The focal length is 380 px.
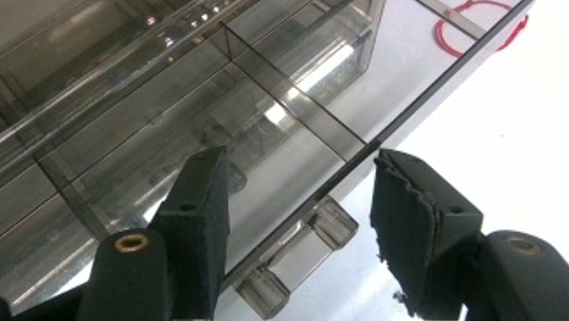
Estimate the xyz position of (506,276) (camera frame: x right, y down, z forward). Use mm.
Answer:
(36, 19, 62)

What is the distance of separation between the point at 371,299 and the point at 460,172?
0.080m

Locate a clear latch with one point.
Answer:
(299, 253)

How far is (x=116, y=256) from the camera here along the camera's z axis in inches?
2.52

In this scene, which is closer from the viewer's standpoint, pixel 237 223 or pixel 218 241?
pixel 218 241

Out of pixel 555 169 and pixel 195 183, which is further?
pixel 555 169

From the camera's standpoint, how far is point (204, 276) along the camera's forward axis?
75mm

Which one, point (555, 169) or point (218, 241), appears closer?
point (218, 241)

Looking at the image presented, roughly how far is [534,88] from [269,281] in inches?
8.28

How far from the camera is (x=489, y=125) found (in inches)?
8.28

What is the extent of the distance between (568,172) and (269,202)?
0.152m

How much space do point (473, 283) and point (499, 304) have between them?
11 millimetres

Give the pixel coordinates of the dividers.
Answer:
(281,88)

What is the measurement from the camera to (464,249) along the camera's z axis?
7.5 centimetres

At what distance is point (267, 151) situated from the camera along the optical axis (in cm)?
20.0

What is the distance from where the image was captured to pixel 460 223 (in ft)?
0.241

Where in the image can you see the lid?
(457, 69)

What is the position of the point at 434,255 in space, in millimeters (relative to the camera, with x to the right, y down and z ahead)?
(29, 19, 76)

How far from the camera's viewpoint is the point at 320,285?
17.5cm

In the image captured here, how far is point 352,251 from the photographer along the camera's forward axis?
0.595ft
